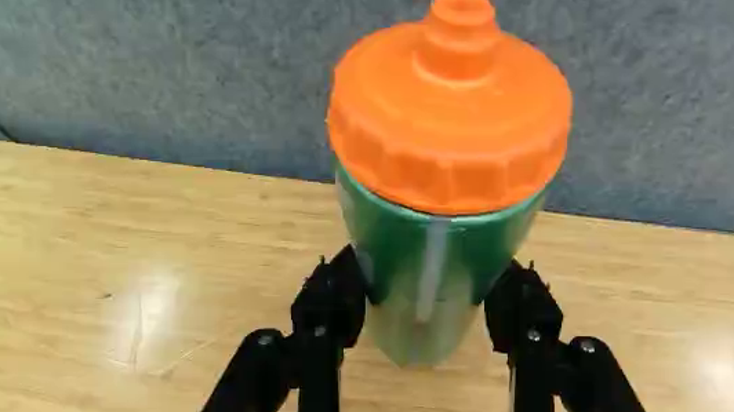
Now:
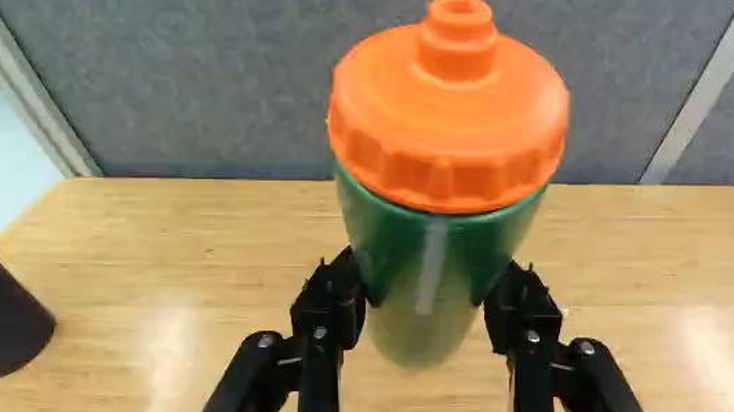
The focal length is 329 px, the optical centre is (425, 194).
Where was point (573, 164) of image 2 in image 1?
[676, 195]
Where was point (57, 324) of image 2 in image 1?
out of view
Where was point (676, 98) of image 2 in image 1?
out of view
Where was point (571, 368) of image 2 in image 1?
on the gripper
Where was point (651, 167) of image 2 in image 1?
out of view
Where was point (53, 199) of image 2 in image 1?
out of view
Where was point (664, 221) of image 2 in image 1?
out of view
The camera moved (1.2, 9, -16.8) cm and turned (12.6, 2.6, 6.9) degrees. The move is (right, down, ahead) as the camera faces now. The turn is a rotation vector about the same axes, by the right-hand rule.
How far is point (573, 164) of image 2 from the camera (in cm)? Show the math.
In image 1: (676, 195)
Lens distortion: small
Without the rotation = (676, 195) rotated by (-12.6, -2.6, -6.9) degrees = (659, 238)
Shift in x = 659 - 573 = 86 px
Pixels from centre = 659 - 425 = 234 px
Depth = (focal length * move right - pixels from centre * move ahead) / shift = (329 * 1.2 - 234 * (-16.8)) / 86 = (394.8 - (-3931.2)) / 86 = 4326 / 86 = 50.3 cm
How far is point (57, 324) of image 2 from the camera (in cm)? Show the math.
In image 1: out of view, so can't triangulate
Depth by eye: about 29.8 cm
